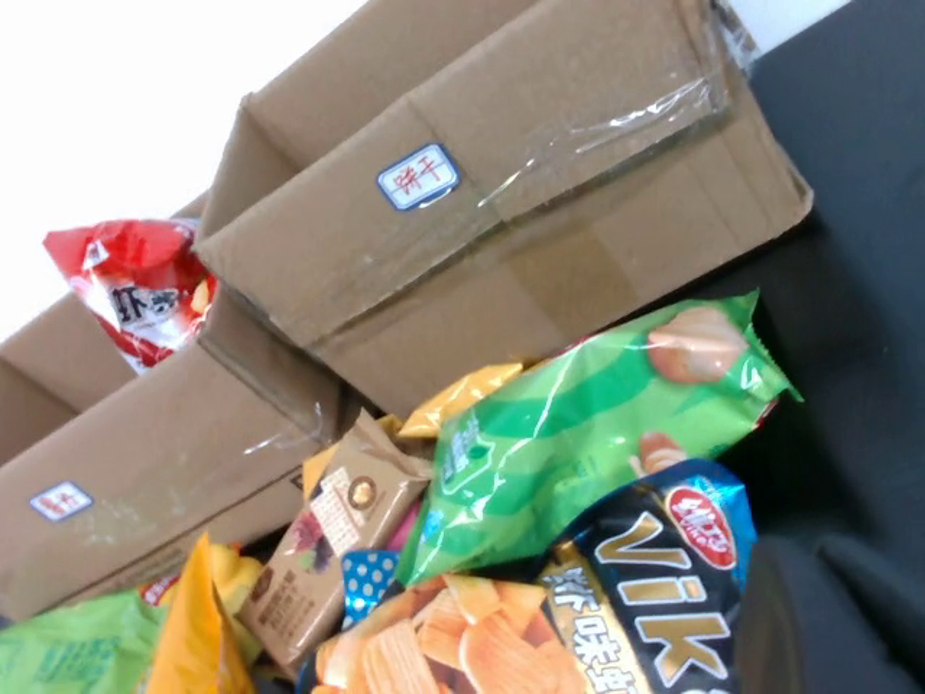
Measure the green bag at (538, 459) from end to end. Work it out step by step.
Actual size ≈ 17.1 cm
Edges: (414, 529), (757, 339)
Size in the image = √((757 − 414)² + (529 − 339)²) = 392 px
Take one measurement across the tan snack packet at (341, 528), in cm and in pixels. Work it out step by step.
Actual size ≈ 12.4 cm
Edges: (266, 646), (395, 445)
Size in the image = √((395 − 266)² + (646 − 445)²) = 239 px
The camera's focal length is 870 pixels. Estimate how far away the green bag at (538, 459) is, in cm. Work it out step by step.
Depth = focal length × actual size / size in the image = 870 × 17.1 / 392 = 38.0 cm
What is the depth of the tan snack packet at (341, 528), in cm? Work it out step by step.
Depth = focal length × actual size / size in the image = 870 × 12.4 / 239 = 45.1 cm
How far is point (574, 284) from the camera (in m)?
0.488
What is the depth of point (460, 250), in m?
0.475
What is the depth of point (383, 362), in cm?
52.7
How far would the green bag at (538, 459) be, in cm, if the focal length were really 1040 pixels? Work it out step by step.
Depth = focal length × actual size / size in the image = 1040 × 17.1 / 392 = 45.4 cm
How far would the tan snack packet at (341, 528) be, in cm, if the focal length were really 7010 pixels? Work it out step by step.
Depth = focal length × actual size / size in the image = 7010 × 12.4 / 239 = 363.7 cm
